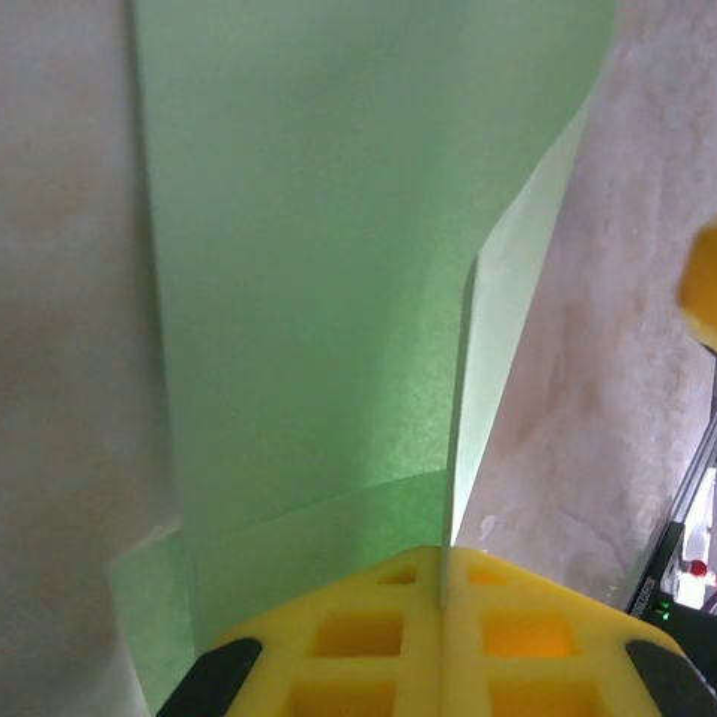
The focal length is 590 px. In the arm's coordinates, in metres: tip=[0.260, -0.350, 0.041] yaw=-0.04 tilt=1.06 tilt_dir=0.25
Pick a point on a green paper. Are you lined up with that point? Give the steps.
Green paper: pixel (342, 148)
Going straight down, the gripper lands at: (318, 536)
Error right in the image ≈ 0.007 m
Error up in the image ≈ 0.067 m
Image right, in the arm's axes = (cos(yaw), sin(yaw)) = (cos(-0.04), sin(-0.04)) = (0.999, -0.040)
Image up, in the arm's axes = (-sin(yaw), cos(yaw)) = (0.040, 0.999)
Move = error right × image right + error up × image up = 0.007 × (0.999, -0.040) + 0.067 × (0.040, 0.999) = (0.010, 0.067) m
New position = tip + move = (0.260, -0.350) + (0.010, 0.067) = (0.270, -0.283) m
Distance to move = √(0.010² + 0.067²) = 0.068 m
Lined up (within 0.02 m)? 0.068 ≥ 0.02, so no
